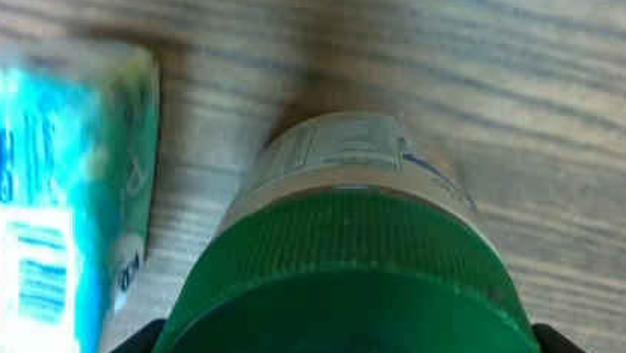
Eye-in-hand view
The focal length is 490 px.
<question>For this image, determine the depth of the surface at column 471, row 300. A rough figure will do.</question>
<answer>Around 0.06 m.</answer>
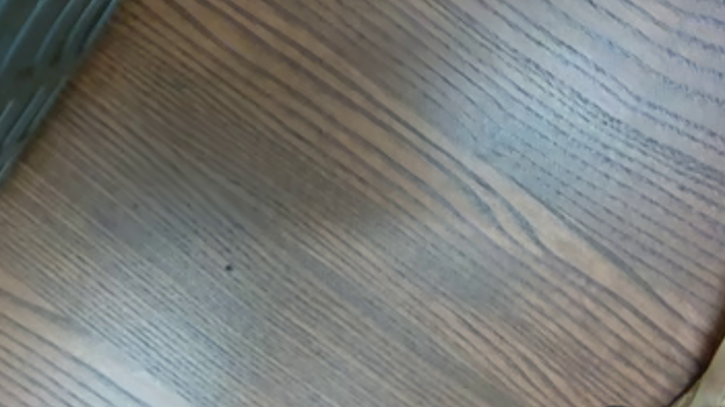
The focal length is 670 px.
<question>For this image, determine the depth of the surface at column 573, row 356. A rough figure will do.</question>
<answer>Around 0.29 m.</answer>
